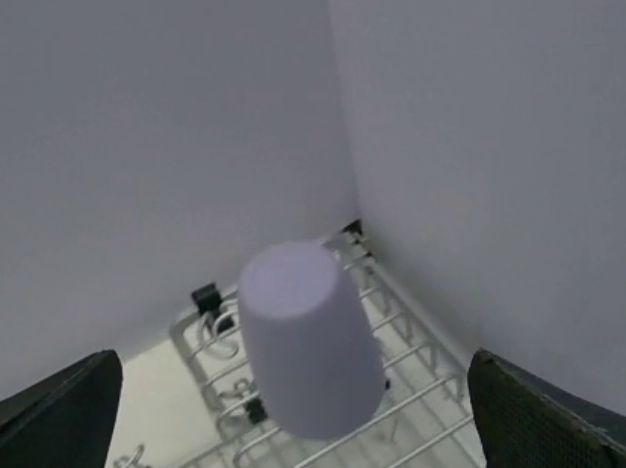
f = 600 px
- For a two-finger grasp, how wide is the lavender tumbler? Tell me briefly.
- Something like 0.066 metres.
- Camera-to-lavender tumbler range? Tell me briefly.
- Somewhere near 0.287 metres.
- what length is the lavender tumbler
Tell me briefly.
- It's 0.115 metres long.
